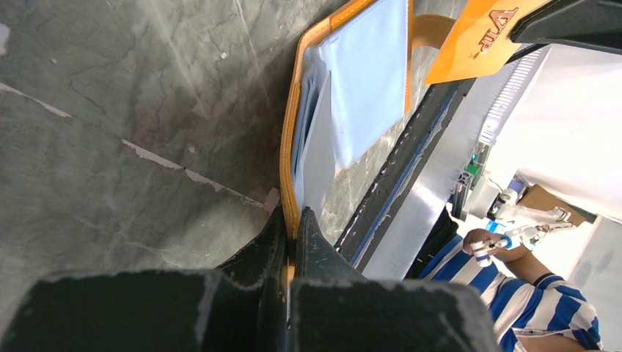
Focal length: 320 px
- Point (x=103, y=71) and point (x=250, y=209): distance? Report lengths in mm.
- Around 95 mm, point to point.
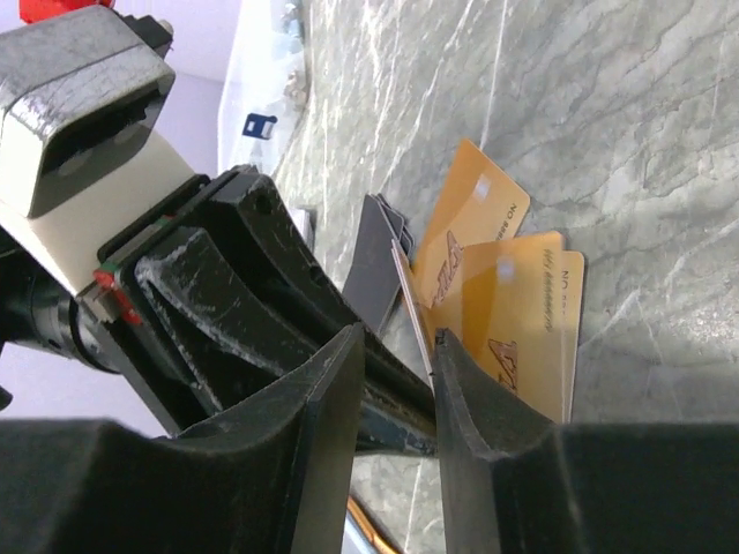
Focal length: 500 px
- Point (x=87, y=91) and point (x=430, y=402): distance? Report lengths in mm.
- Around 140 mm, point to point.
